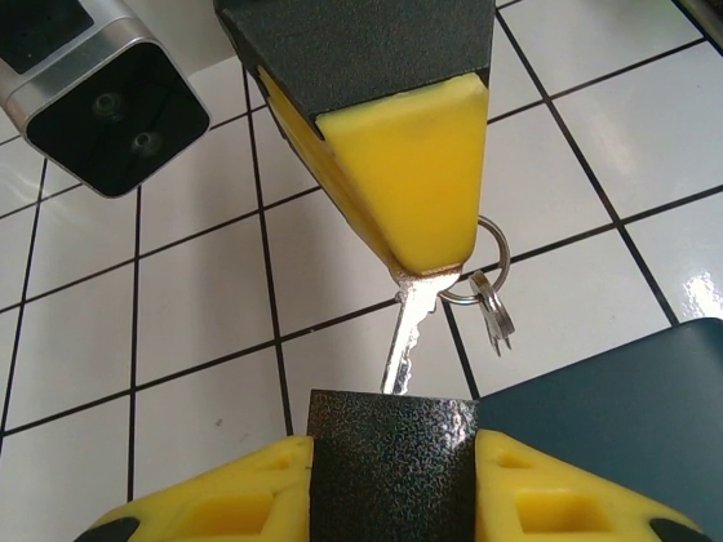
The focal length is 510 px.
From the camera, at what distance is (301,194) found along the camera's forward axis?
349 mm

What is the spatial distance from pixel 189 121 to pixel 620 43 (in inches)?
11.37

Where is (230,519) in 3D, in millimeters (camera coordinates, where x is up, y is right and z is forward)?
(-36, -19, 73)

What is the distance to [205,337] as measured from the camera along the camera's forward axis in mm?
319

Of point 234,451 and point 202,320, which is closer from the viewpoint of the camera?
point 234,451

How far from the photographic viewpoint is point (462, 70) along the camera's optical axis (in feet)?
0.325

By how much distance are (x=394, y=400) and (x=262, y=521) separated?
3.0 centimetres

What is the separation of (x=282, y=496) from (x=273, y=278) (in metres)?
0.259

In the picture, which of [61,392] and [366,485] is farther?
[61,392]

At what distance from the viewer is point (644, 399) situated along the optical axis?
9.4 centimetres

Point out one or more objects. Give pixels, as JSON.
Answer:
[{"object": "small metal ring", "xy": [486, 270]}]

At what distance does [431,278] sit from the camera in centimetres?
11.2

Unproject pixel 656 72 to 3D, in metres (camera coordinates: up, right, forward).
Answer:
(0.120, 0.178, 0.301)

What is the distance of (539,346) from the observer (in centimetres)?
25.0

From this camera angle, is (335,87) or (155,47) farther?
(155,47)

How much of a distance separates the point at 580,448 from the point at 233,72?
425 mm

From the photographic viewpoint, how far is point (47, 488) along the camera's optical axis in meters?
0.306

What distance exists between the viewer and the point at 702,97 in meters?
0.283
